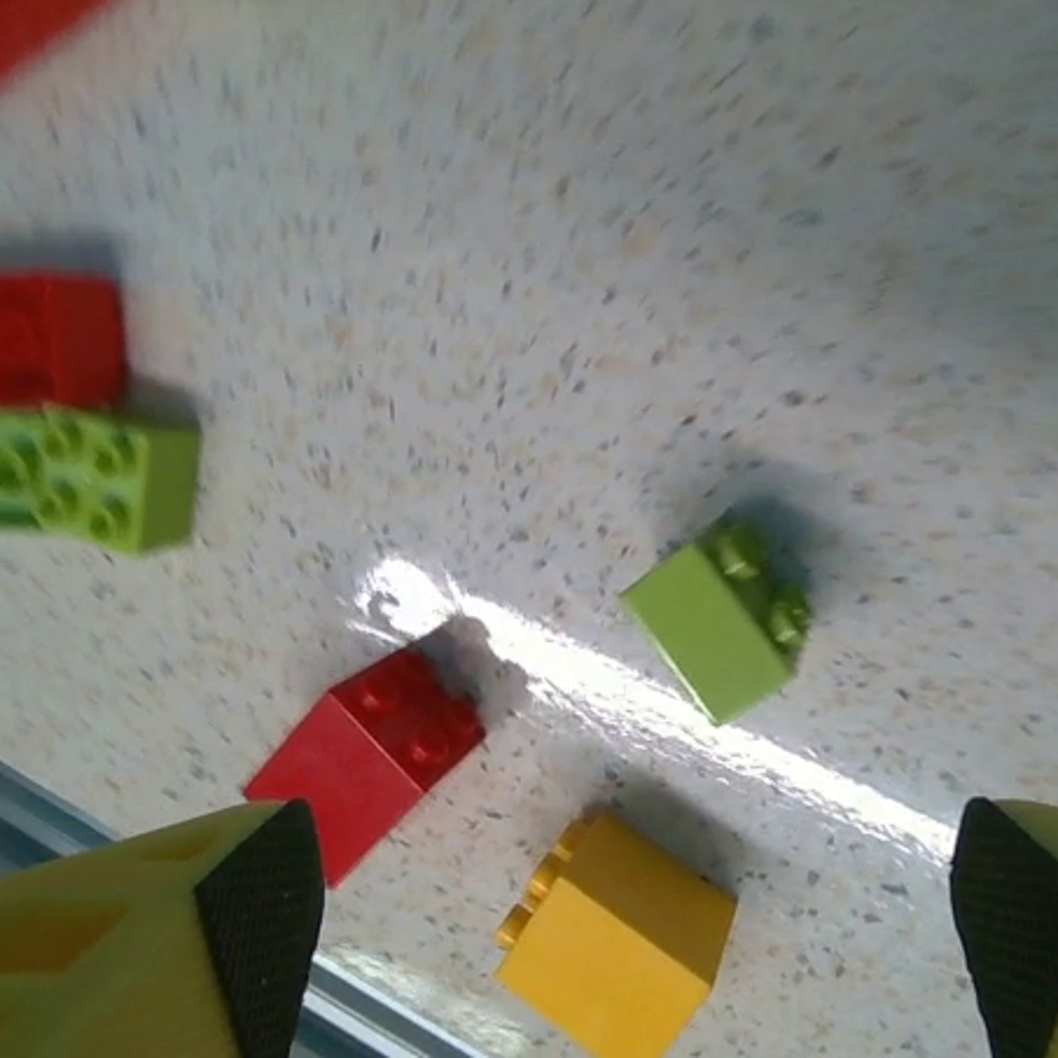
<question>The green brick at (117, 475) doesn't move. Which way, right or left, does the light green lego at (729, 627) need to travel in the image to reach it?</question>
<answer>left</answer>
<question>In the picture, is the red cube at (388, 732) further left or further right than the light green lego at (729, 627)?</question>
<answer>left</answer>
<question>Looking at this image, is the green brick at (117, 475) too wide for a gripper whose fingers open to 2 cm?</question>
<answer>yes</answer>
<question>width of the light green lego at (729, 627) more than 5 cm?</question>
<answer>no</answer>
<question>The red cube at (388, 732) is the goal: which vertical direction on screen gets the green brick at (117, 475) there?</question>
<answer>down</answer>
